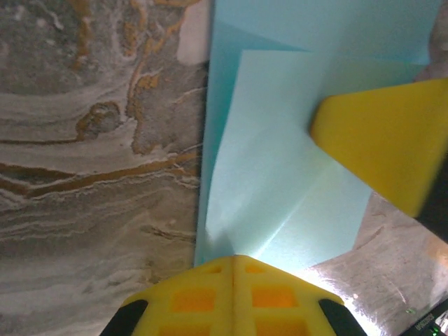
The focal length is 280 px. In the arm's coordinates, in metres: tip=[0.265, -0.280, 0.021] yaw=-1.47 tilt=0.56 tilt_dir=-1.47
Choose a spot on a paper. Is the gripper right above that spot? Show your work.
Paper: at (280, 183)
Where the gripper would land: (221, 259)
Gap right in the picture ≈ 0.023 m
Gap up in the picture ≈ 0.025 m
Picture right, in the arm's axes = (cos(yaw), sin(yaw)) = (cos(-1.47), sin(-1.47)) = (0.101, -0.995)
Picture up, in the arm's axes = (-sin(yaw), cos(yaw)) = (0.995, 0.101)
Move = gap right × picture right + gap up × picture up = 0.023 × (0.101, -0.995) + 0.025 × (0.995, 0.101) = (0.027, -0.020) m
Target = tip + move = (0.265, -0.280) + (0.027, -0.020) = (0.292, -0.300) m
Distance to move = √(0.027² + (-0.020)²) = 0.034 m
Lined up (within 0.02 m)? 0.034 ≥ 0.02, so no
